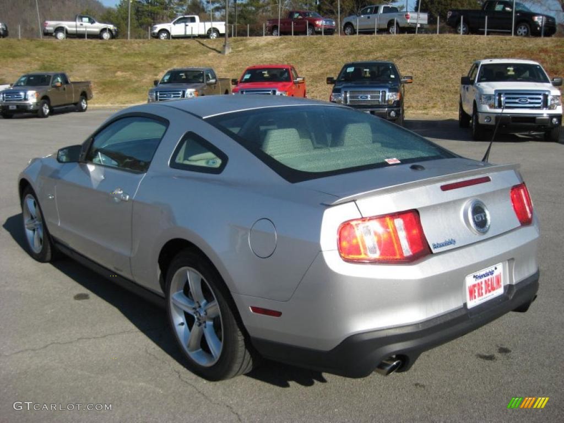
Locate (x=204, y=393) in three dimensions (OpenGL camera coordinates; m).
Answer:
(-0.44, -1.03, -3.55)

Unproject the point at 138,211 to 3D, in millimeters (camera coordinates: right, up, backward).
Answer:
(-934, -2, -4105)

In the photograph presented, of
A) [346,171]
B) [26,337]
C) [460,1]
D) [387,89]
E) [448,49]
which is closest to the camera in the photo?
[346,171]

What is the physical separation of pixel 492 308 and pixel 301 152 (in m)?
1.44

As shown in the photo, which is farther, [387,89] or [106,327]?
[387,89]

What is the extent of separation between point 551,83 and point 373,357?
1430 cm

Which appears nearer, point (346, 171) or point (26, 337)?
point (346, 171)

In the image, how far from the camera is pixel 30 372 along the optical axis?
384 centimetres

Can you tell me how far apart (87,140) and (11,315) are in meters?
1.49

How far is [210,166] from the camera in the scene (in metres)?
3.83

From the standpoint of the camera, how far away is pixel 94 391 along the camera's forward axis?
359 centimetres

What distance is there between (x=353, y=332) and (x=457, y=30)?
130ft

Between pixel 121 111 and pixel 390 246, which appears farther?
pixel 121 111

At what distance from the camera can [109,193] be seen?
14.6 ft

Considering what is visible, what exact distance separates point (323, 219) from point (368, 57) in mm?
35786

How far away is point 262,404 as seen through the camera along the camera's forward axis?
3.42 metres

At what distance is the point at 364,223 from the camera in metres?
3.04

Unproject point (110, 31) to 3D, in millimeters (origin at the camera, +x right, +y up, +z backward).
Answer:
(-13915, 14585, -51125)

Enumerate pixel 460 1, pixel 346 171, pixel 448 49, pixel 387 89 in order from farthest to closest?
pixel 460 1 > pixel 448 49 > pixel 387 89 > pixel 346 171

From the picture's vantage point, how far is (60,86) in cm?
2675

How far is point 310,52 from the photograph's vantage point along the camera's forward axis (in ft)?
133

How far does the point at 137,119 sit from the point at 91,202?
28.1 inches

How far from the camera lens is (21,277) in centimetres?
564
